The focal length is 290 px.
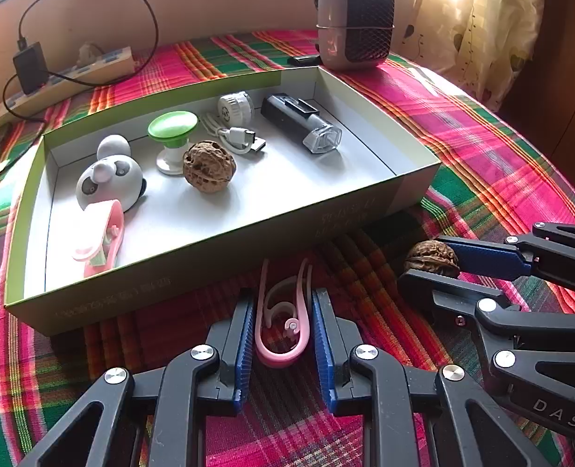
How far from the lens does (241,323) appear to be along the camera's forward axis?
0.094m

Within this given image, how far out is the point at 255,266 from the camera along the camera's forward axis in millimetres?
136

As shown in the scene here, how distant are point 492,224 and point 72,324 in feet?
0.874

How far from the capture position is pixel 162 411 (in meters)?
0.055

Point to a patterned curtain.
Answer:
[492,0]

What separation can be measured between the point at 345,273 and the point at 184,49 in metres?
0.422

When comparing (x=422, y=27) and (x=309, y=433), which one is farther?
(x=422, y=27)

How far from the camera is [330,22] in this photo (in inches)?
10.21

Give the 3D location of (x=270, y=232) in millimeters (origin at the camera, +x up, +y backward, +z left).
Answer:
(0, -120, 7)

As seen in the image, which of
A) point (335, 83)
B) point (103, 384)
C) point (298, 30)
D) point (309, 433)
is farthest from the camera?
point (298, 30)

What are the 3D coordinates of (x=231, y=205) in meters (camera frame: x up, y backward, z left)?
(0.016, -0.164, 0.032)

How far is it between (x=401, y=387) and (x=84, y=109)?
35.2cm

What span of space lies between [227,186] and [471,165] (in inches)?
8.28

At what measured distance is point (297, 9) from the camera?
435 millimetres

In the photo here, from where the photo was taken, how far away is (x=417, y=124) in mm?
248

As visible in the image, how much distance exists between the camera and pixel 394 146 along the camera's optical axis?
7.22 inches

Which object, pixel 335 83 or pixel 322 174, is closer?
pixel 322 174

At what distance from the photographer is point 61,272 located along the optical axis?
0.124m
